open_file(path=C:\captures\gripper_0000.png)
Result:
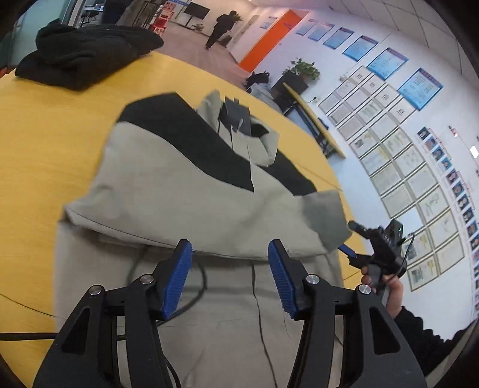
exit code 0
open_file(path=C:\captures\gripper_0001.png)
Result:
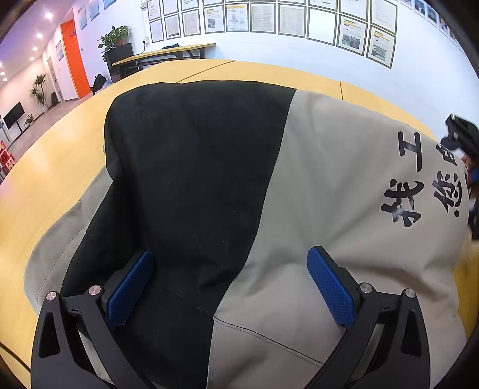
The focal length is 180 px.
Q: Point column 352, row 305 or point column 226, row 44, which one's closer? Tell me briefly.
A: Going with point column 352, row 305.
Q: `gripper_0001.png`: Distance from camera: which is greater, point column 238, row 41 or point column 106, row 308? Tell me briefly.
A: My answer is point column 238, row 41.
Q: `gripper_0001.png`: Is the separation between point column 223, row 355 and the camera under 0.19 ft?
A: no
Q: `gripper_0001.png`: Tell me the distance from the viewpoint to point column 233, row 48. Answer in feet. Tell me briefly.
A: Roughly 4.3 ft from the viewpoint.
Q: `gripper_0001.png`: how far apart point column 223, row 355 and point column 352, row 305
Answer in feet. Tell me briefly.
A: Roughly 0.3 ft in a straight line.
